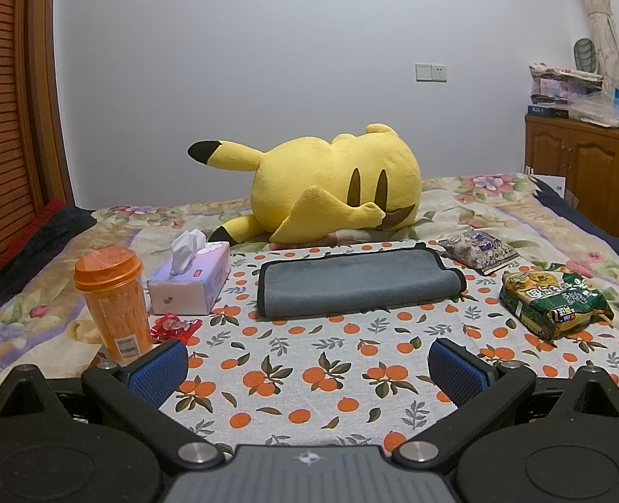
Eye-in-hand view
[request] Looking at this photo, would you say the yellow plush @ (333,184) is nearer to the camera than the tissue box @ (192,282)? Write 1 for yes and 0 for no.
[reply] 0
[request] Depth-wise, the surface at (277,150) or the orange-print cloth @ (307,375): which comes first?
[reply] orange-print cloth @ (307,375)
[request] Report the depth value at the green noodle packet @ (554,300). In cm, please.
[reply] 41.3
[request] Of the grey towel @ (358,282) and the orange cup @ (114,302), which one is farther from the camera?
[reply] grey towel
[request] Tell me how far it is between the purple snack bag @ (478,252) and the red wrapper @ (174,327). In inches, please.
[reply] 19.8
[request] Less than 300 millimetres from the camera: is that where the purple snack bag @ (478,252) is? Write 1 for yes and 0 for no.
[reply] 0
